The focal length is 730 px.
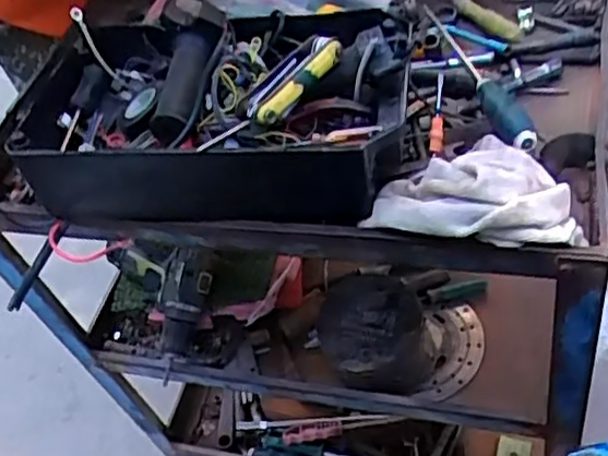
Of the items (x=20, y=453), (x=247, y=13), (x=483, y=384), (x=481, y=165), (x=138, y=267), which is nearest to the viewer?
(x=481, y=165)

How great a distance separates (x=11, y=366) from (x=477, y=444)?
831mm

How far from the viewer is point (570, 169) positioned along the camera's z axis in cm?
63.7

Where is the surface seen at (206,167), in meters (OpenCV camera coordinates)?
(-0.079, -0.049, 0.599)

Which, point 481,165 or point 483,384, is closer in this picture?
point 481,165

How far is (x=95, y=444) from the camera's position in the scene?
1.264m

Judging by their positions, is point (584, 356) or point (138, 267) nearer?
point (584, 356)

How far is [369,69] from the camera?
26.34 inches

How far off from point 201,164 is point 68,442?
0.851 m

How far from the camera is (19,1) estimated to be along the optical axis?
2.905ft

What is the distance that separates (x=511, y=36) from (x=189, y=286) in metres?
0.470

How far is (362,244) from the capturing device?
0.610 metres

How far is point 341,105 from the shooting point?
0.650 metres

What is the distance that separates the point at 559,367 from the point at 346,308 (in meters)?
0.263

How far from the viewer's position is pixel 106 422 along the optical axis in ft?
4.196

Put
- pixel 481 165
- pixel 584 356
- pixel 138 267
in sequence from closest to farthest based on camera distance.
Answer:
pixel 481 165 → pixel 584 356 → pixel 138 267

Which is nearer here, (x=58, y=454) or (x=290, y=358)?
(x=290, y=358)

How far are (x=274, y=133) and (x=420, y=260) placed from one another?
0.165 meters

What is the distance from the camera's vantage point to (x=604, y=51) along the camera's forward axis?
2.314 ft

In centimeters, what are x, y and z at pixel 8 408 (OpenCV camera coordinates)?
(-53.3, 32.6, 133.7)

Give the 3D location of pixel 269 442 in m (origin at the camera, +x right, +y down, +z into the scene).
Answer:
(-0.054, 0.333, 1.131)

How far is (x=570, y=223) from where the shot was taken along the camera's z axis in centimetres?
55.8

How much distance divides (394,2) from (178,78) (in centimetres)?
31.9
